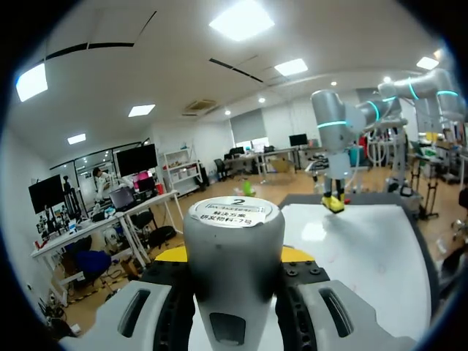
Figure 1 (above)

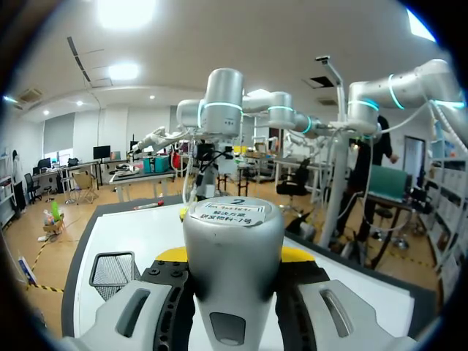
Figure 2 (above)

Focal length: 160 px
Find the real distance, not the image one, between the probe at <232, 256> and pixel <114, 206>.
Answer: 0.77 metres.
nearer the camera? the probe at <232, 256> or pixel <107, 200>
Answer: The probe at <232, 256>.
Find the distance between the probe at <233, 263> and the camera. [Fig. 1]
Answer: 0.06 metres.
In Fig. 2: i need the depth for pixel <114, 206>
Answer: 0.56 metres.
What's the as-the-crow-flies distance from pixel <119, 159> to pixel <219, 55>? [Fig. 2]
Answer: 3.94 metres.
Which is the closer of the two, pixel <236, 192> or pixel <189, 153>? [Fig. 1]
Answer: Pixel <236, 192>.
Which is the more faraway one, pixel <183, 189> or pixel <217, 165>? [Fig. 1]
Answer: Pixel <217, 165>.
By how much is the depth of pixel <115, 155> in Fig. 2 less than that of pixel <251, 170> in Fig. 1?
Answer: 2.19 metres.
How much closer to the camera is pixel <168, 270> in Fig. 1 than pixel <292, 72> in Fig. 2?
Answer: 2.32 metres.
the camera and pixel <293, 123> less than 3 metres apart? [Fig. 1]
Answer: Nope.
